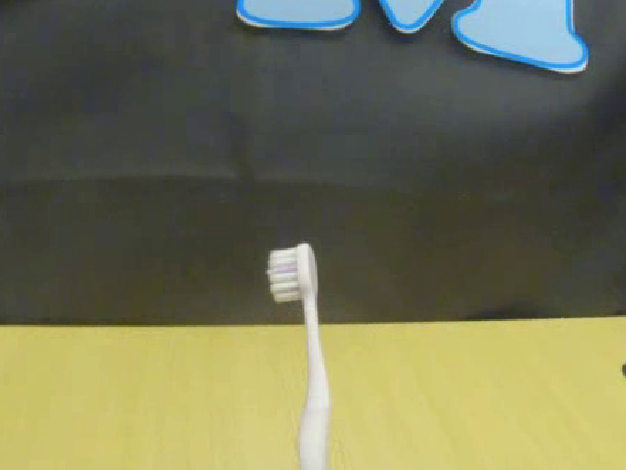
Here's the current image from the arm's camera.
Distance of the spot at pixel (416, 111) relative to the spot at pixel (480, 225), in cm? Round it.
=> Best guess: 18 centimetres.
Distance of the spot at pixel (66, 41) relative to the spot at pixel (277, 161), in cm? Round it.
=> Best guess: 28 centimetres.
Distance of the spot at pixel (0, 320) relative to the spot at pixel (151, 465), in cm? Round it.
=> Best guess: 35 centimetres.
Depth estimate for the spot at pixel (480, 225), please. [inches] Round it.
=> About 21 inches from the camera.
